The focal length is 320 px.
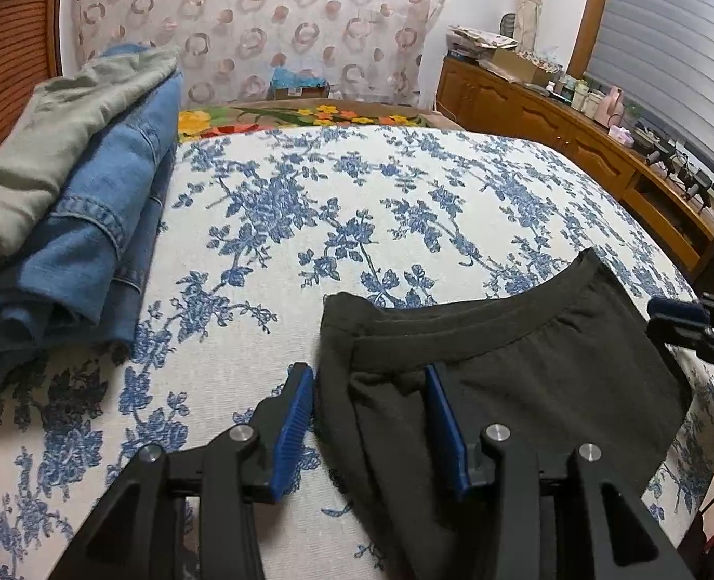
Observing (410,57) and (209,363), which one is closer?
(209,363)

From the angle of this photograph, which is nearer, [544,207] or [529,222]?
[529,222]

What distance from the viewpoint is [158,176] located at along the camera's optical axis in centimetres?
17.7

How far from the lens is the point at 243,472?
0.064 meters

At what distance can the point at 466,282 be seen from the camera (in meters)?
0.184

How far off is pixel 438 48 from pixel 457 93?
0.369m

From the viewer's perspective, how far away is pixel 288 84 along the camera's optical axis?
5.015ft

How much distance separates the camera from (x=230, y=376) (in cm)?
12.9

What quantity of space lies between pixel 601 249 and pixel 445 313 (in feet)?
0.687

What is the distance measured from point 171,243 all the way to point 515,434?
0.664 feet

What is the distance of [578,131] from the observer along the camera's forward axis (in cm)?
103.3

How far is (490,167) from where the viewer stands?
30.1cm

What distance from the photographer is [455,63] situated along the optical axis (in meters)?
1.643

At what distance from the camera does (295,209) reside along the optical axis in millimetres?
209

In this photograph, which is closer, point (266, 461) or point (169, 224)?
point (266, 461)

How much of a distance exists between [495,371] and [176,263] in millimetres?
180

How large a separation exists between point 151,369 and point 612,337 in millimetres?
258

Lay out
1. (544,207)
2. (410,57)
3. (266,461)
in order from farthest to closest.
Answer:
(410,57) → (544,207) → (266,461)

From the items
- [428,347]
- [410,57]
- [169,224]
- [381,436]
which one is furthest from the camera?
[410,57]

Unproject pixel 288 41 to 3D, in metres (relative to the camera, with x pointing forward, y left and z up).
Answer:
(1.402, 0.412, 1.431)

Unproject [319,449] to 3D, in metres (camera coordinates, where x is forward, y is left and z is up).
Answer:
(0.114, 0.015, -0.062)

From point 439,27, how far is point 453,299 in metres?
2.251

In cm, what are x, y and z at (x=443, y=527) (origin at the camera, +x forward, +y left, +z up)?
(8.7, -3.0, -8.4)
